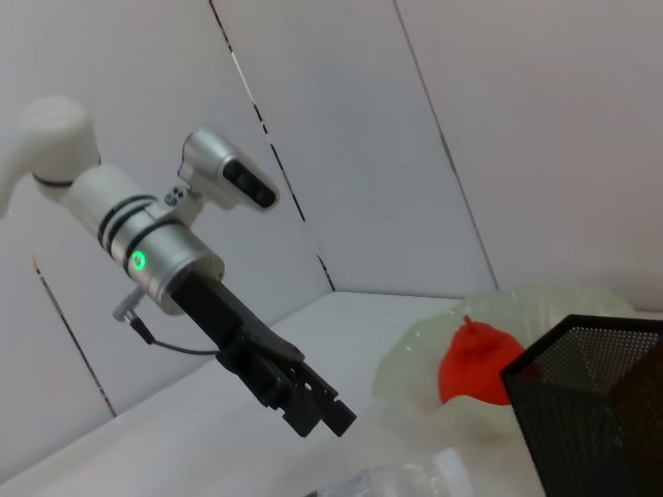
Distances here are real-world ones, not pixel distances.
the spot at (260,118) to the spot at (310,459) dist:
24.8 inches
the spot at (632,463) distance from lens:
12.5 inches
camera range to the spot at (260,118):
41.3 inches
